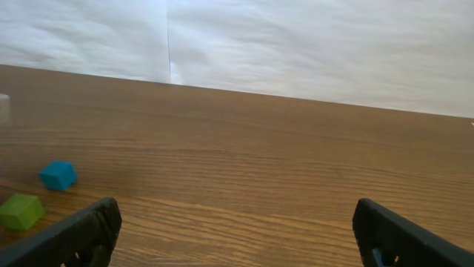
[request] Suppose you drive the end effector forward by 2.4 inches. Would you still come up short of the green cube near (22, 211)? Write 1 for yes and 0 for no.
[reply] 1
[request] Give me the fingertip distance to the blue cube near (58, 176). In inches, please. Digits only.
[reply] 12.1
[request] Which way is the green cube near (22, 211), left or right of the gripper jaws?
[reply] left
